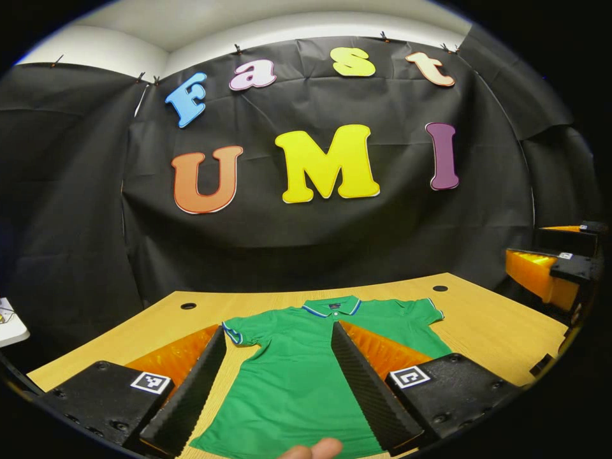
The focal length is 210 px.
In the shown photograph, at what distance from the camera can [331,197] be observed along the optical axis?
1.943 feet

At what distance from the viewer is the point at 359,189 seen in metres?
0.586

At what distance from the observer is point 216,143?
21.84 inches

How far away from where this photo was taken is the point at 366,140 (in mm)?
564

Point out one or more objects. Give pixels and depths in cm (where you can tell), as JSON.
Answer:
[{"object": "table", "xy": [482, 331]}, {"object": "shirt", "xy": [291, 376], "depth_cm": 25.6}]

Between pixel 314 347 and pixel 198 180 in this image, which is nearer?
pixel 314 347

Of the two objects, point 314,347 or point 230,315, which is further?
point 230,315

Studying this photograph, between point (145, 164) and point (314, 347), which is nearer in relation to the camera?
point (314, 347)

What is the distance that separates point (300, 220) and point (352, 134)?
34.7cm

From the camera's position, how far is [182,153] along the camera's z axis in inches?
21.51

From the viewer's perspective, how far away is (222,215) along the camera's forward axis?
57.9 cm

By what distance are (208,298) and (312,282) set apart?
0.344 metres

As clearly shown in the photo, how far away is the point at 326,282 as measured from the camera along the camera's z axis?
63.5 centimetres

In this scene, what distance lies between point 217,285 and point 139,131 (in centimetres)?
75.0

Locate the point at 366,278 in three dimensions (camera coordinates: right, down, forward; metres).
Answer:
(0.205, 0.180, 0.638)

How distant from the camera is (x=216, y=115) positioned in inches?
21.27

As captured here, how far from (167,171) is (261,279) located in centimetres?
52.5

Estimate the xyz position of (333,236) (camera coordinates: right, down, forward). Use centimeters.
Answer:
(8.3, 2.5, 60.5)
